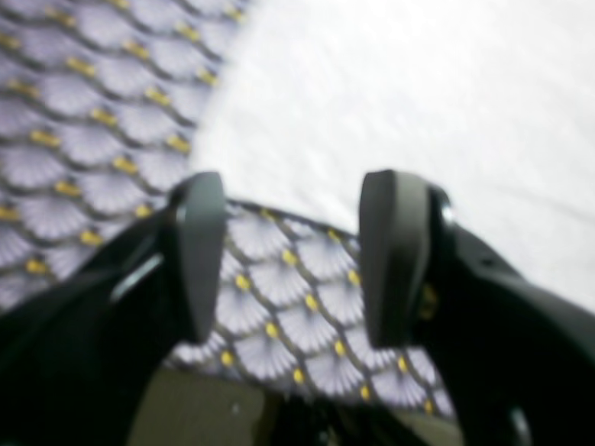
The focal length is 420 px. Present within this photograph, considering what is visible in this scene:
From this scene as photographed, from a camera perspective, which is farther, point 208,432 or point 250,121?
point 208,432

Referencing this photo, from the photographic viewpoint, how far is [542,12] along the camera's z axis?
275 millimetres

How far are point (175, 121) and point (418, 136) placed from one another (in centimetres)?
14.0

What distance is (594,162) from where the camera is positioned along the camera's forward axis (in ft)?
0.91

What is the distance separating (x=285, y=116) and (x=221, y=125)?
0.04 metres

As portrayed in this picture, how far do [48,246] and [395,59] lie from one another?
215mm

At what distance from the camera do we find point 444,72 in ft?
0.84

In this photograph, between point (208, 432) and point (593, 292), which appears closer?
point (593, 292)

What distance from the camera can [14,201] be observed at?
0.20 metres

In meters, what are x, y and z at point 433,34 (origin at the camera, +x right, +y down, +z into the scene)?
(0.084, -0.116, 0.256)

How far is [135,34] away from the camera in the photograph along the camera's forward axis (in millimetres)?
215

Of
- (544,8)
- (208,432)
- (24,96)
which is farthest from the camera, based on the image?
(208,432)

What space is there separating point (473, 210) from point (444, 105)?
6.7cm

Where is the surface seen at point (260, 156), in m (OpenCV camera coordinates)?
(-0.020, -0.036, 0.228)

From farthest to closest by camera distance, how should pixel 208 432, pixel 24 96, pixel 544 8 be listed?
pixel 208 432 > pixel 544 8 > pixel 24 96

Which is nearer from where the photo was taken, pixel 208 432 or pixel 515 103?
pixel 515 103

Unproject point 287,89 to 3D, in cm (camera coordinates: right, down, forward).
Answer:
(-0.6, -7.5, 23.4)

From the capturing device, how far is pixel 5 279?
19.3cm

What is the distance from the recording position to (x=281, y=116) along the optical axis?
0.23 m

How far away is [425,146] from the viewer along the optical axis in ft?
0.82

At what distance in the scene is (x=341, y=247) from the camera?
23.5 cm

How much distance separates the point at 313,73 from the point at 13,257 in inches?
7.13

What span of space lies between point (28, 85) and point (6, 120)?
0.78 inches
